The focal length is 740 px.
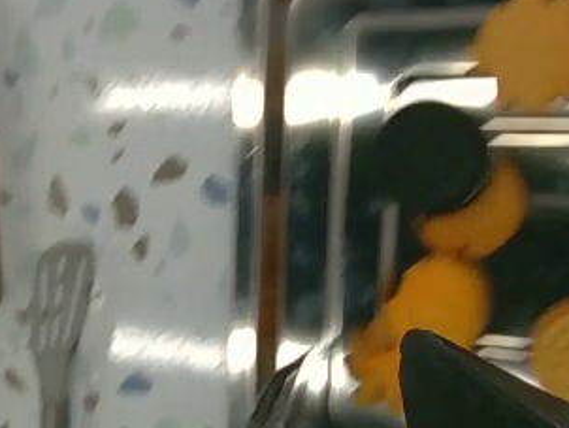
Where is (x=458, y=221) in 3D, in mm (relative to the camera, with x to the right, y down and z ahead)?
(67, 3, 301)

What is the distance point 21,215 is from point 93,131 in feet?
0.208

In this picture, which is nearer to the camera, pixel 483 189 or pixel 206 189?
pixel 483 189

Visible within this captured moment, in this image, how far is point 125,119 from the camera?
1.168 ft

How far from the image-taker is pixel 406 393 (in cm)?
14.8

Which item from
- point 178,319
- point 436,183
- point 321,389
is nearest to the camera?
point 436,183

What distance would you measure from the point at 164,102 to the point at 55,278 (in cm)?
10.9

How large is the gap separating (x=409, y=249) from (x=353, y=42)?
0.089 metres

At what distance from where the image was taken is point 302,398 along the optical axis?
1.093 feet

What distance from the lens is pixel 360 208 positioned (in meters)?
0.321

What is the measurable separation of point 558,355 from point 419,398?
16.8cm

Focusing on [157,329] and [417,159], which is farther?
[157,329]

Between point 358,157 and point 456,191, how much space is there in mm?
49

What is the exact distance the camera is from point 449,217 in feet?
0.990

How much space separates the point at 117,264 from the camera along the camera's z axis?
36.3cm

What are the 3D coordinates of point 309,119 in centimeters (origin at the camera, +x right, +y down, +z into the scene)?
(1.0, -4.0, 32.5)

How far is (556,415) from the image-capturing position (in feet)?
0.334

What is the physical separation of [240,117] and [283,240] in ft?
0.191

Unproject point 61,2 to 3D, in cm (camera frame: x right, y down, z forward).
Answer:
(-11.1, -10.5, 36.4)

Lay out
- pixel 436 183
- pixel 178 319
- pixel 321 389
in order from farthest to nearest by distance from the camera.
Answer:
pixel 178 319
pixel 321 389
pixel 436 183

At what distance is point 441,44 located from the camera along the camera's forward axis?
0.307 meters

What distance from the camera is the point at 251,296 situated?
1.095 feet

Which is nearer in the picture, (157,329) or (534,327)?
(534,327)
